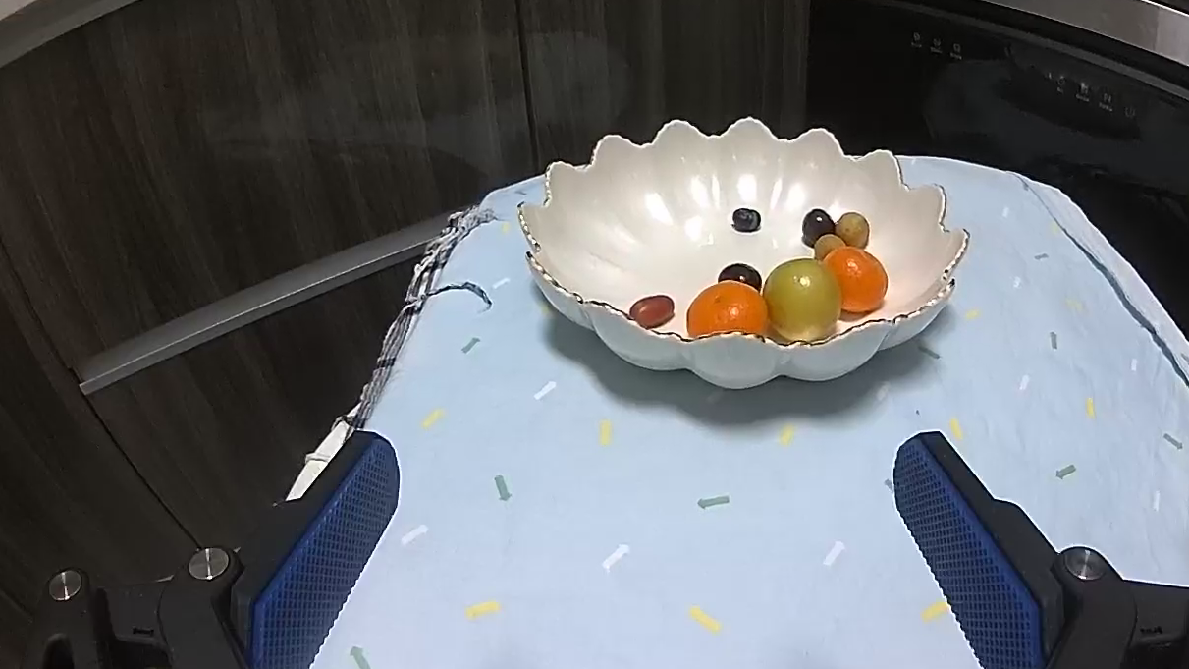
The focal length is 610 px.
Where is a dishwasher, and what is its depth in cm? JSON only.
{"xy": [1047, 108], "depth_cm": 52.5}
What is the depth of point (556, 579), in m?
0.235
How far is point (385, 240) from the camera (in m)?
0.595
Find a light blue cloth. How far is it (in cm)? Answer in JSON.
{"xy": [654, 580], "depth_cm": 23.4}
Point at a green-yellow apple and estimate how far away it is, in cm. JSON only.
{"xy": [803, 297], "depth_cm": 33.3}
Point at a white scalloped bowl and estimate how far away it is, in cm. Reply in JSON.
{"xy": [615, 226], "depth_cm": 44.9}
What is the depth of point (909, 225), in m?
0.397
